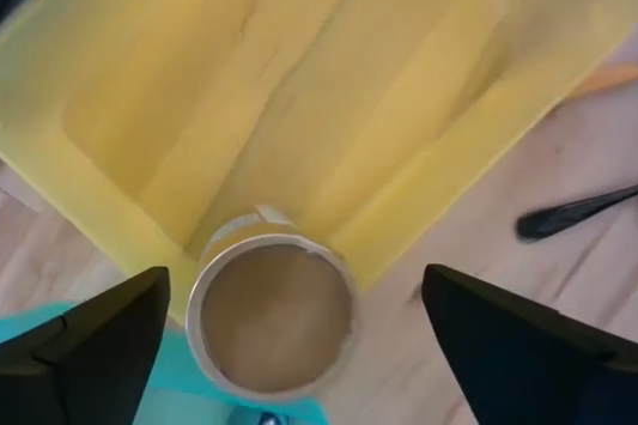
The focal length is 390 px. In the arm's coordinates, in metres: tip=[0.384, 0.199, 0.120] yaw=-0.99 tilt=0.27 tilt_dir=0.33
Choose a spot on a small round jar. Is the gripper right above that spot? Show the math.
Small round jar: at (273, 316)
Spot straight below the gripper: (289, 267)
Gap right in the picture: about -0.005 m
Gap up in the picture: about -0.017 m
Picture right, in the arm's axes = (cos(yaw), sin(yaw)) = (cos(-0.99), sin(-0.99)) = (0.549, -0.836)
Picture up, in the arm's axes = (-sin(yaw), cos(yaw)) = (0.836, 0.549)
Move = gap right * picture right + gap up * picture up = -0.005 * (0.549, -0.836) + (-0.017) * (0.836, 0.549) = (-0.017, -0.005) m
New position = tip + move = (0.384, 0.199) + (-0.017, -0.005) = (0.367, 0.194) m
Length of the move = sqrt((-0.017)^2 + (-0.005)^2) = 0.018 m
Lined up (within 0.02 m)? 0.018 < 0.02, so yes
